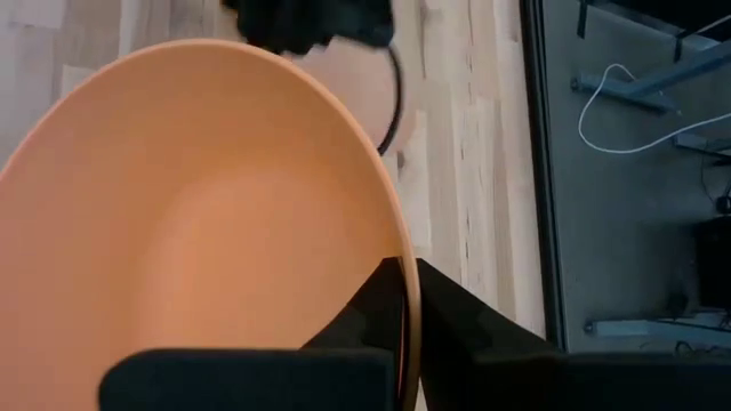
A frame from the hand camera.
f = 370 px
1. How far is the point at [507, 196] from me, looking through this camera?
Approx. 21.0 in.
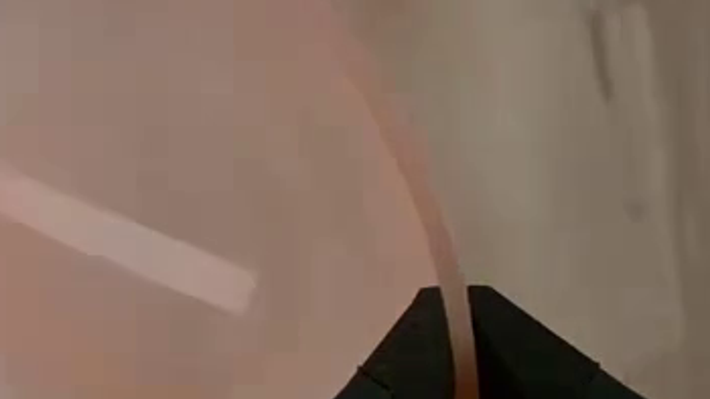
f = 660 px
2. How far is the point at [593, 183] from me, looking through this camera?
Approx. 7.2 in.
